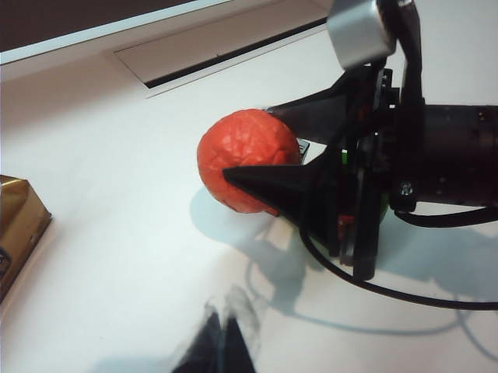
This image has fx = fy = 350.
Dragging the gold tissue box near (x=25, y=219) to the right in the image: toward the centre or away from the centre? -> Toward the centre.
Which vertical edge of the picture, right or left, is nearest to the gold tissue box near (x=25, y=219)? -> Left.
